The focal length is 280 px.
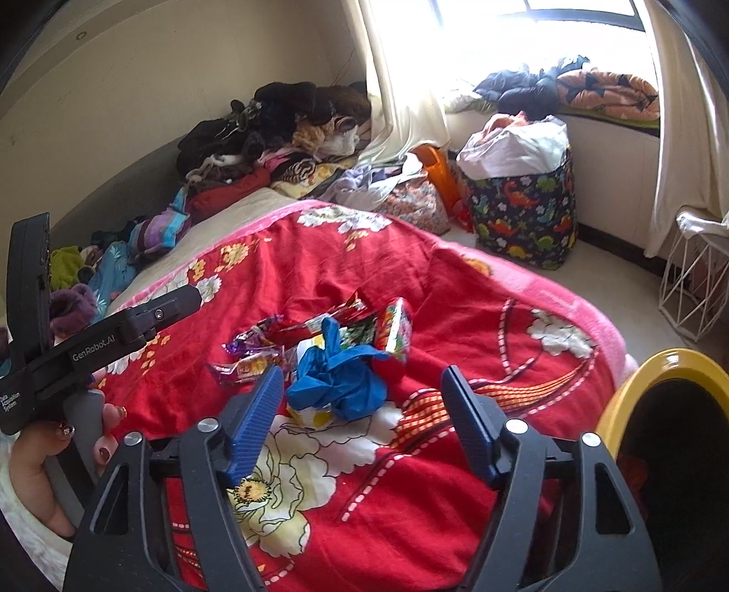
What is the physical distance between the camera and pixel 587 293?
0.858m

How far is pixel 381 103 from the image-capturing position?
4.793 ft

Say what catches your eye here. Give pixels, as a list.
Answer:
- yellow-rimmed bin [660, 387]

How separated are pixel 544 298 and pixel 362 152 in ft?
5.109

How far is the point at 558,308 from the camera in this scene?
25.3 cm

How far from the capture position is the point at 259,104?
1321 mm

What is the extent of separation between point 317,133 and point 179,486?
5.574 feet

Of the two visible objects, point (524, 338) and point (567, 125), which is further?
point (567, 125)

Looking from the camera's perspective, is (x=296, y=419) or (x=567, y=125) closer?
(x=296, y=419)

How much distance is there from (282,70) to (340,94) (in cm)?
86.6

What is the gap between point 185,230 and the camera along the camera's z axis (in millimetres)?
1120

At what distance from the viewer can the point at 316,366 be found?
21.8cm

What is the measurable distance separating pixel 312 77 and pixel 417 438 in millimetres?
2740

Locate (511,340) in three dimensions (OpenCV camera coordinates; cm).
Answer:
(14.1, 3.9, 23.6)

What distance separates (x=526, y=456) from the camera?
0.198 ft

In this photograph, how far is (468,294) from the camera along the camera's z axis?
0.286 meters

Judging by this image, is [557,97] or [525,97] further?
[525,97]

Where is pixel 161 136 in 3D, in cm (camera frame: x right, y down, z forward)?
(-158.8, -128.6, 148.8)
